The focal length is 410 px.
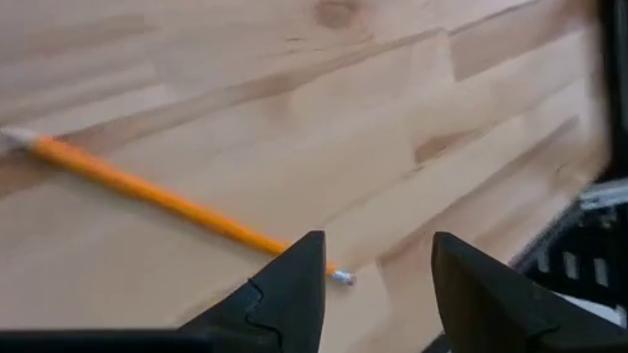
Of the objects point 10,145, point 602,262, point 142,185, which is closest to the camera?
point 10,145

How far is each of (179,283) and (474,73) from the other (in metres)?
0.270

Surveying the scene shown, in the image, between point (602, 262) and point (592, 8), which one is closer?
point (592, 8)

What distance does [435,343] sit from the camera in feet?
1.022

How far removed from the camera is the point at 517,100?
14.44 inches

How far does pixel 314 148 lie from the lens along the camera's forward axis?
239mm

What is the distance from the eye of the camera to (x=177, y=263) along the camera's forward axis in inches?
7.77

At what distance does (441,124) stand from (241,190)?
170 mm

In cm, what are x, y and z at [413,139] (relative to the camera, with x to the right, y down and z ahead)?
(7.1, -2.6, 28.7)

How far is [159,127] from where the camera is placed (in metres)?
0.189

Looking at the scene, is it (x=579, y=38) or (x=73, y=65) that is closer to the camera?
(x=73, y=65)

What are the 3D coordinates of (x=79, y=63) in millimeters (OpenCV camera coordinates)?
(-93, -45, 170)

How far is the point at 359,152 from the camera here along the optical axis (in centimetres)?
25.8

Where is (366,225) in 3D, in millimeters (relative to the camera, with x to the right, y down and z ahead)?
(35, 33, 267)

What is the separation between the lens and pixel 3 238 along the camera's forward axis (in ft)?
0.524

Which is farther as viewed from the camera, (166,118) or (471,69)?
(471,69)

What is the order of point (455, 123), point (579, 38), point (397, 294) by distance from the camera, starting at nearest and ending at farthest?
point (397, 294), point (455, 123), point (579, 38)

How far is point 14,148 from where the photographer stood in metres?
0.160

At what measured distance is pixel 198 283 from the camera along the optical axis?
0.204 meters

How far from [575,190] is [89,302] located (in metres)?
0.501

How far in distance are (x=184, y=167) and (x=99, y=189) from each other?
0.036 meters

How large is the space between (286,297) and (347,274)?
7.72 inches

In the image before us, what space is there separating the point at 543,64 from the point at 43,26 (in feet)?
1.346
